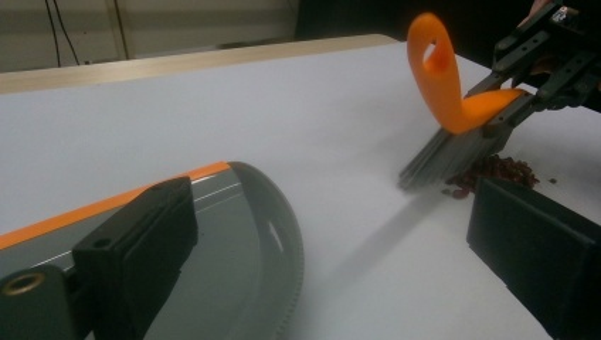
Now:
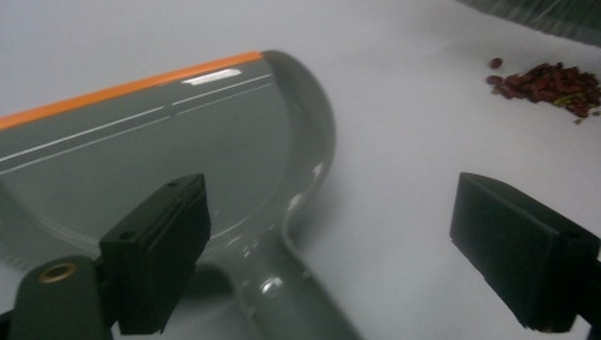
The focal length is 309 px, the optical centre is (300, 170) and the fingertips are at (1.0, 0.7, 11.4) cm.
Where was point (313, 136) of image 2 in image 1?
[282, 246]
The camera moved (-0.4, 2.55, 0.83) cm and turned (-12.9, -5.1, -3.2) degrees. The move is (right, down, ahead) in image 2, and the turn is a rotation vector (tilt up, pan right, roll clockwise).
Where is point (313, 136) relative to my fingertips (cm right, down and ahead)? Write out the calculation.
Match in image 1: (282, 246)
Lens distortion: small
Without the rotation = (282, 246) rotated by (12.9, 5.1, 3.2) degrees = (308, 175)
Disparity in y = 175 - 136 = 39 px
Pixels from centre = 175 - 170 = 5 px
Depth = (focal length * move down - pixels from centre * move ahead) / disparity = (309 * 2.55 - 5 * 0.83) / 39 = (787.95 - 4.15) / 39 = 783.8 / 39 = 20.1 cm
Right of the camera = (x - centre x) * depth / focal length = (313 - 300) * 20.1 / 309 = 0.8 cm
Down from the camera = (y - centre y) * depth / focal length = (136 - 170) * 20.1 / 309 = -2.2 cm
Offset = (right, down, depth) - fingertips = (0.8, -2.2, 20.1) - (1.0, 0.7, 11.4) = (-0.2, -2.9, 8.7) cm
Is that point where the fingertips would close? no
